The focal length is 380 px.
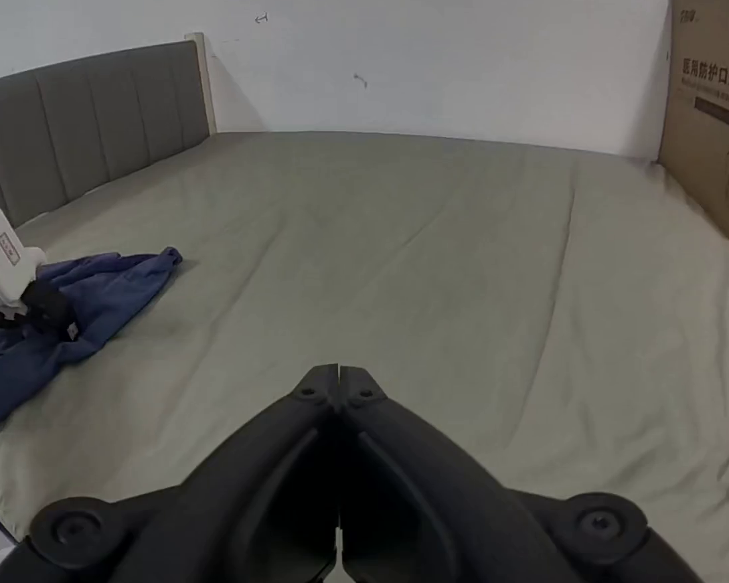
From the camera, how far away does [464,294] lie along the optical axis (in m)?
0.45

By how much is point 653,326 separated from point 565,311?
0.382 feet

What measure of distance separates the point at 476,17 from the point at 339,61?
444 mm

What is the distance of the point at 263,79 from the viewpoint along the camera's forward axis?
1112 mm

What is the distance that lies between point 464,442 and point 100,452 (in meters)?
0.31

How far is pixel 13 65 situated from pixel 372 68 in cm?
239.3

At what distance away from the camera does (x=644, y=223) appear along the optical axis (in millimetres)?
573

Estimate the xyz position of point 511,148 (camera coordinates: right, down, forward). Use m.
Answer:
(0.408, -0.372, 0.941)

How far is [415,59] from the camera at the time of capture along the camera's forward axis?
95.2 cm

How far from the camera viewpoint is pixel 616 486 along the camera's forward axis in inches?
9.61

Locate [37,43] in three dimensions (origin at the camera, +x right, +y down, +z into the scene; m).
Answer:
(-1.843, -1.277, 1.253)

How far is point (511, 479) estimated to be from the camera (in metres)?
0.27

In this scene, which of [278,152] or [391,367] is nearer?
[391,367]

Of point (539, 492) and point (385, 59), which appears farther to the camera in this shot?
point (385, 59)

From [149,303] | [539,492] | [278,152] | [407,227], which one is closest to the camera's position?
[539,492]

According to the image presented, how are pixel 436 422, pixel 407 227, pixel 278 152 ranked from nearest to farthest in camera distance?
pixel 436 422 → pixel 407 227 → pixel 278 152

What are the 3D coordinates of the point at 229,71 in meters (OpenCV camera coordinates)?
(-0.478, -0.761, 1.125)

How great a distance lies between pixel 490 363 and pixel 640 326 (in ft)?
0.66

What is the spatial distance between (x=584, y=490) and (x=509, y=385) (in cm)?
12.3

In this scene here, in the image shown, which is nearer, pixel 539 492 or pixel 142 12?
pixel 539 492

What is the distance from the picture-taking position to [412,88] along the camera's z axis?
1.00 m

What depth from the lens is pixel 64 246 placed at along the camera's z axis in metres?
0.57

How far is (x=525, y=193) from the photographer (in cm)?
68.9
